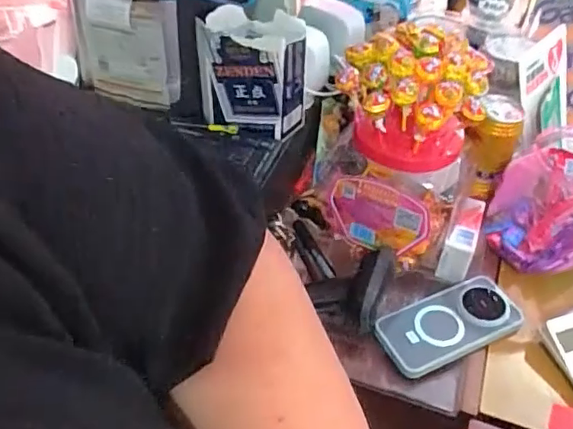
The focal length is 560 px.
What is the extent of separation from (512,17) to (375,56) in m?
0.388

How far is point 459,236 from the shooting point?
2.145 feet

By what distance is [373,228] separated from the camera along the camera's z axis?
646 mm

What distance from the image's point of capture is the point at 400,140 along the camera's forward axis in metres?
0.576

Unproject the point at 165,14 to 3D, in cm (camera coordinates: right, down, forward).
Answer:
(-13.4, -22.4, 64.1)

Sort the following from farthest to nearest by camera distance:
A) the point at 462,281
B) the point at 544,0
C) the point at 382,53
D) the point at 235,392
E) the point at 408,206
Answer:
the point at 544,0 → the point at 462,281 → the point at 408,206 → the point at 382,53 → the point at 235,392

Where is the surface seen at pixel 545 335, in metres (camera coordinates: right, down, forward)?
(0.287, 0.135, 0.603)

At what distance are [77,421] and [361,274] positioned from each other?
39.9cm

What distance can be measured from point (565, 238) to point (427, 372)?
0.847 ft

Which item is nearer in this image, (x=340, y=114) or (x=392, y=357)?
(x=392, y=357)

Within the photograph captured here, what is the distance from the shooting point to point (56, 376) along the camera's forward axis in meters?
0.272

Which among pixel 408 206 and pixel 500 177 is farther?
pixel 500 177

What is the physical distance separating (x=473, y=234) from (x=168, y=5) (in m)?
0.438

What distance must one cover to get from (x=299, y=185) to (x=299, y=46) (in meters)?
0.216

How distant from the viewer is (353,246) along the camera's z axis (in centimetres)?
69.2

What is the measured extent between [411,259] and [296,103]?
0.235m

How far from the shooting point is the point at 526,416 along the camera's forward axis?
55.4cm

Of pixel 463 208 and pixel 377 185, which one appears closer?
pixel 377 185

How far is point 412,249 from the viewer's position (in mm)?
653

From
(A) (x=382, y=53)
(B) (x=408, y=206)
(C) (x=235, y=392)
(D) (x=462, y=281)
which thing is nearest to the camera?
(C) (x=235, y=392)

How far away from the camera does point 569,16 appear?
2.163 m

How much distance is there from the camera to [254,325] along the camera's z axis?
0.832 feet

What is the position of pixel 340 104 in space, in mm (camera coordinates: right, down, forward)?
(79, -159, 811)
